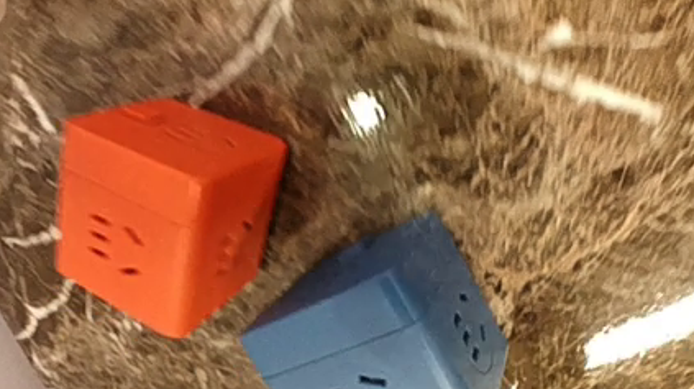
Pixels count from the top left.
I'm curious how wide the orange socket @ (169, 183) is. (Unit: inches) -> 3.1 in.
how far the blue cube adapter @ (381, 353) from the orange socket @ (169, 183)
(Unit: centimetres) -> 7.7 cm.
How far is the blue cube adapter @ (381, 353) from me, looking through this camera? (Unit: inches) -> 5.8 in.
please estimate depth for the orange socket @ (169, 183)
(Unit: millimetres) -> 160 mm.
